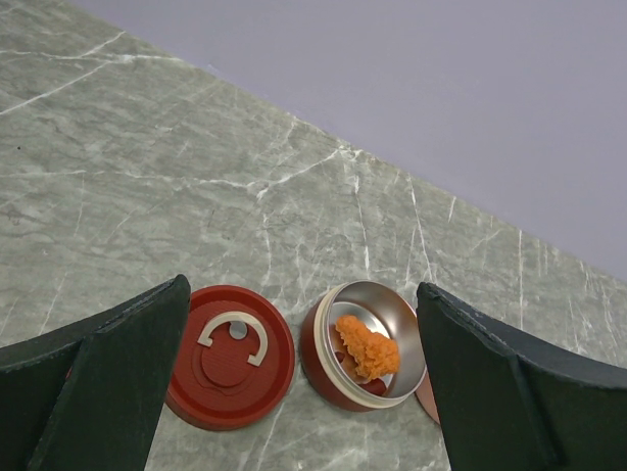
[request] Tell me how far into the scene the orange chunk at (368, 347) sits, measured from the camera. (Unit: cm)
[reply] Looks like 37 centimetres.
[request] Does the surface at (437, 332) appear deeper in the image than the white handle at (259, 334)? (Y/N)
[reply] N
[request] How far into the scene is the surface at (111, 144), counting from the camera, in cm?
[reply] Estimated at 39 centimetres.
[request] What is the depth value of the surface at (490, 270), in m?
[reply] I'd estimate 0.58 metres.
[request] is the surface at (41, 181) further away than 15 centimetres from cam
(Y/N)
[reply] Y
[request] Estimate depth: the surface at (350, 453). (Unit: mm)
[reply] Somewhere near 345 millimetres.
